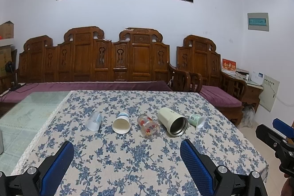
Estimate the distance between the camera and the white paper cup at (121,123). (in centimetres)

52.6 cm

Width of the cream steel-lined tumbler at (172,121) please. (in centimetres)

8.0 cm

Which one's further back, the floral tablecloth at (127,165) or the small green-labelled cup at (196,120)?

The small green-labelled cup

